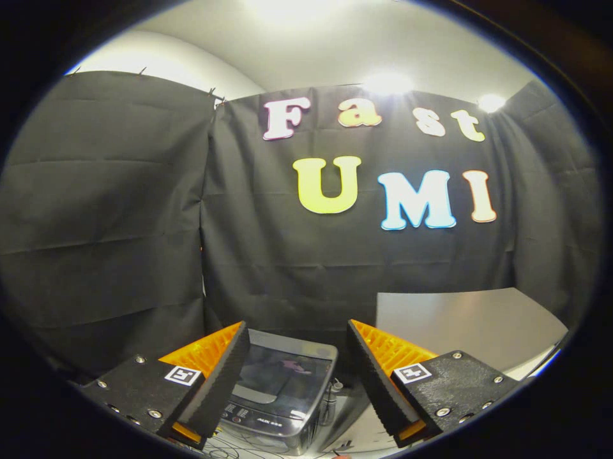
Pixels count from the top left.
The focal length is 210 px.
Q1. What's the spatial distance between the point at x=270, y=241 and the point at x=290, y=264 (mm)? Reply in plain English.
A1. Just about 99 mm.

Q2. Along the viewing direction, how far away is the point at x=323, y=280 (mm)? Reply in plain English.
A2. Estimated at 570 mm.

Q3. What's the distance to the point at x=437, y=122 from the camera position (mm)? Reply in plain English.
A3. 497 mm from the camera.

Q4. Q: distance between the point at x=329, y=305 and the point at x=437, y=122 (mm)? Reply in plain English.
A4. Approximately 756 mm.

Q5. how far away is the point at x=387, y=169 from the point at x=320, y=103
Answer in mm. Reply in plain English.
A5. About 332 mm, straight-line.

Q6. distance from camera to the point at x=320, y=103 (mm)? Reply in plain English.
A6. I'd estimate 565 mm.

Q7. The point at x=387, y=169 — depth (mm)? Reply in plain English.
A7. Its depth is about 538 mm.

